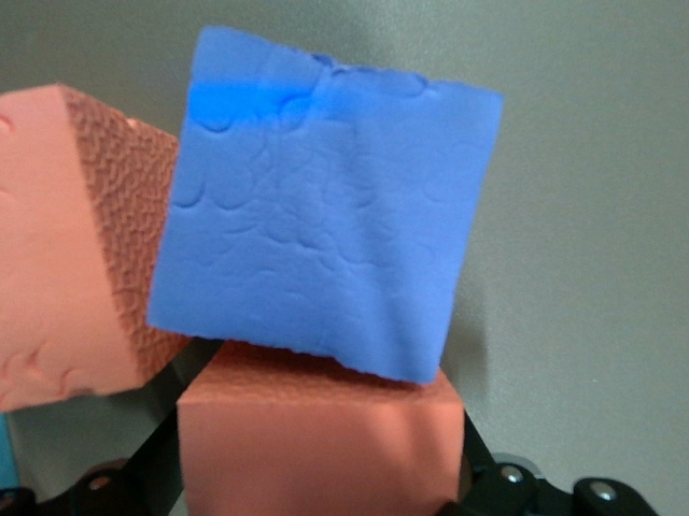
Is point [361, 63] in front of the orange block seen at [318, 441], as seen from the camera? Write 1 for yes and 0 for no. 0
Give me the depth of point [375, 485]. (in centimetres) About 9.0 cm from the camera.
Depth ordering question: the purple block seen at [323, 215] in front of point [146, 463] relative to the camera? Write 1 for yes and 0 for no. 1
Work out which of point [657, 424] and point [289, 478] is closer to the camera. The closer one is point [289, 478].
Could you tell me how far apart the orange block seen at [318, 441] and the purple block seen at [323, 215] really are? (in centimetres) Looks like 4.8 cm.
